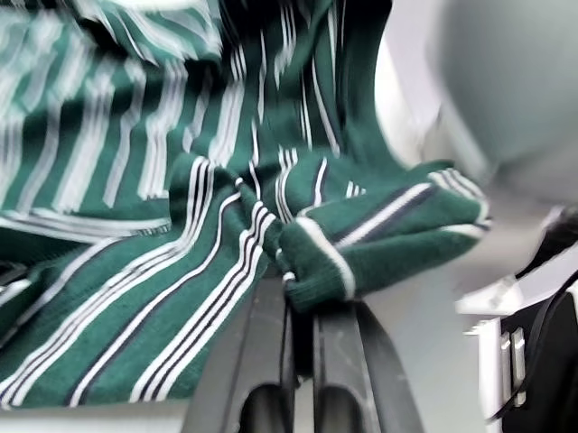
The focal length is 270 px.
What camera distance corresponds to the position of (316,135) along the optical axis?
0.530ft

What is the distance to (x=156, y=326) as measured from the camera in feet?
0.361

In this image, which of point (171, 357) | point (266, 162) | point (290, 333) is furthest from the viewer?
point (266, 162)

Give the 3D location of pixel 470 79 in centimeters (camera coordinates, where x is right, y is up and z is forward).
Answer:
(8.1, 7.2, 12.7)

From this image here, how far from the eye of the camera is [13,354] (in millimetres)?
122

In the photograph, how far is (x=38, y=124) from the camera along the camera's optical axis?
0.523 feet

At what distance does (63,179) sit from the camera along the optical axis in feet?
0.496

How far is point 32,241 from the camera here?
0.434 ft

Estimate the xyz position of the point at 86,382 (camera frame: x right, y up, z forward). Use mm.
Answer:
(-90, -63, 117)

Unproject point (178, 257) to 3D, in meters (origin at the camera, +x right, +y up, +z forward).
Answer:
(-0.055, -0.010, 0.130)

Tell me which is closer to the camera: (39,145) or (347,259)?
(347,259)

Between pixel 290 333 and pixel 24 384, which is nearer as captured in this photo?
pixel 290 333

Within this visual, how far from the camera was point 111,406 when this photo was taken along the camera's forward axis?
0.387 ft

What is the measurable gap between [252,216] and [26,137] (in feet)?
0.484

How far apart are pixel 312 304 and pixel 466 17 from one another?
5.64 inches

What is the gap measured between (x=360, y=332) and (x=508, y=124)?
12.2 cm

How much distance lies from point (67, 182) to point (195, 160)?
7.4 cm

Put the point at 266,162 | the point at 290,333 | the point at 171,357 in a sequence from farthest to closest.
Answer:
the point at 266,162
the point at 171,357
the point at 290,333

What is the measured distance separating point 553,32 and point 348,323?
0.133m

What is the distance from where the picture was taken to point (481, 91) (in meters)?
0.124

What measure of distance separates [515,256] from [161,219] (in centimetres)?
21.2

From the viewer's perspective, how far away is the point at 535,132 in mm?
115

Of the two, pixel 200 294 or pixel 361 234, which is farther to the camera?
pixel 200 294
